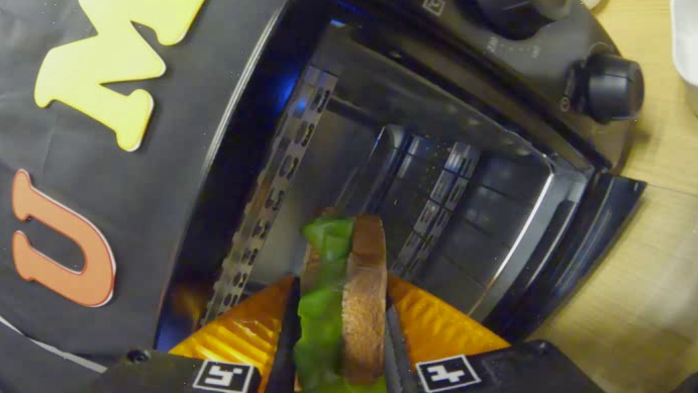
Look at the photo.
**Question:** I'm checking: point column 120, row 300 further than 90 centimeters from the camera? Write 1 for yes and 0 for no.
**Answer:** 0

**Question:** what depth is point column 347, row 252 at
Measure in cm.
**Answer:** 12.8

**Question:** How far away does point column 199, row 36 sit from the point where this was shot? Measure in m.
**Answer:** 0.422

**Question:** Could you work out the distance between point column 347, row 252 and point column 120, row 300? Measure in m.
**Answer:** 0.690

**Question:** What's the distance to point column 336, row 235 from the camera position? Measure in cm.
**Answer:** 13.3

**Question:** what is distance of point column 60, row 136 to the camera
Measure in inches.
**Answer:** 16.6

